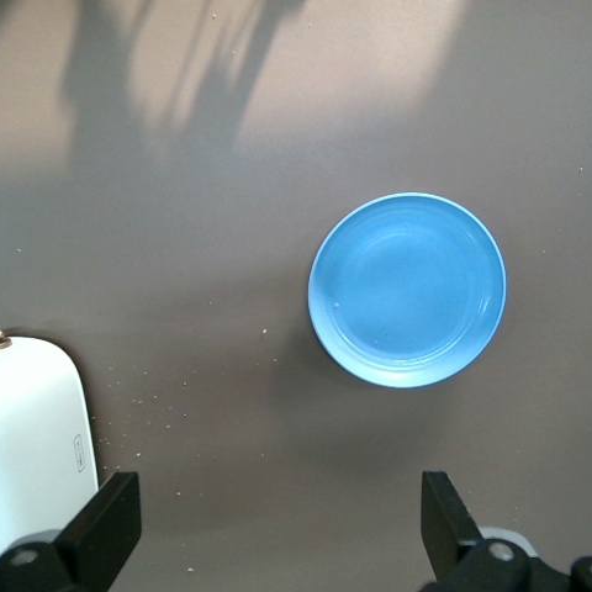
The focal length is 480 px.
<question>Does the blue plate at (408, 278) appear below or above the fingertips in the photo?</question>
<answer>above</answer>
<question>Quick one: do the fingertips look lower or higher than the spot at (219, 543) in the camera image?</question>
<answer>higher</answer>
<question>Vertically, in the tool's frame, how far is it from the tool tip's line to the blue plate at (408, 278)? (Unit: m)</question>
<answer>0.06 up</answer>
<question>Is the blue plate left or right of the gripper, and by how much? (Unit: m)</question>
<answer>0.11 right</answer>
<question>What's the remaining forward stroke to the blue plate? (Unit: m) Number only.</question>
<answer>0.34</answer>
